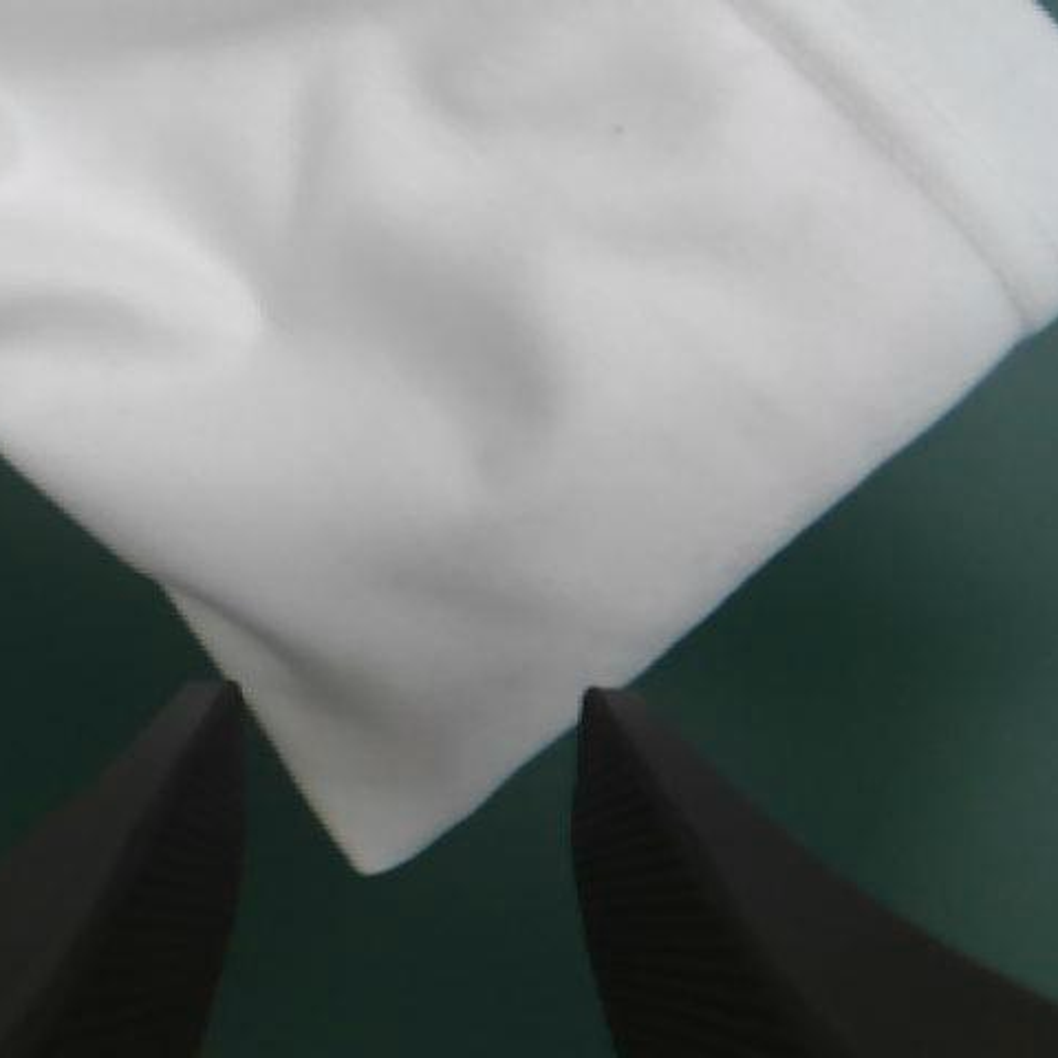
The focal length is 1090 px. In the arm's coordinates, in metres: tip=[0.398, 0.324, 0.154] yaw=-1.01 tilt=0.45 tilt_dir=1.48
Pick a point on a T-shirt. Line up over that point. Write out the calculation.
T-shirt: pixel (422, 353)
Going straight down, the gripper lands at: (503, 673)
Offset right in the picture ≈ -0.011 m
Offset up in the picture ≈ 0.046 m
Picture right, in the arm's axes = (cos(yaw), sin(yaw)) = (cos(-1.01), sin(-1.01)) = (0.532, -0.847)
Picture up, in the arm's axes = (-sin(yaw), cos(yaw)) = (0.847, 0.532)
Move = offset right × picture right + offset up × picture up = -0.011 × (0.532, -0.847) + 0.046 × (0.847, 0.532) = (0.033, 0.034) m
Goal = tip + move = (0.398, 0.324) + (0.033, 0.034) = (0.431, 0.358) m
Length of the move = √(0.033² + 0.034²) = 0.047 m
Lined up before the move (within 0.02 m)? 0.047 ≥ 0.02, so no
